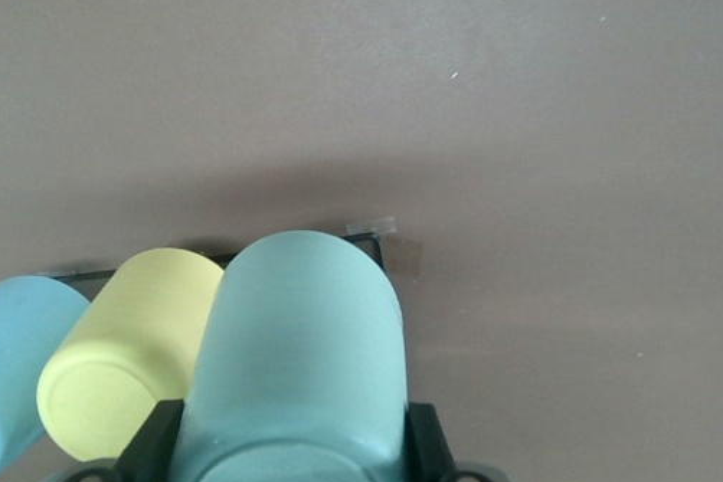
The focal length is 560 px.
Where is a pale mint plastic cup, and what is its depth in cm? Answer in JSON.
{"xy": [290, 472], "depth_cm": 11.8}
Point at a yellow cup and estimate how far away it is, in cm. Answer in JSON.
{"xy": [126, 357], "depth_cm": 20.4}
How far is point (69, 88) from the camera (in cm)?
34.3
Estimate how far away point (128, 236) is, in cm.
36.2
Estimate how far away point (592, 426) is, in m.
0.379
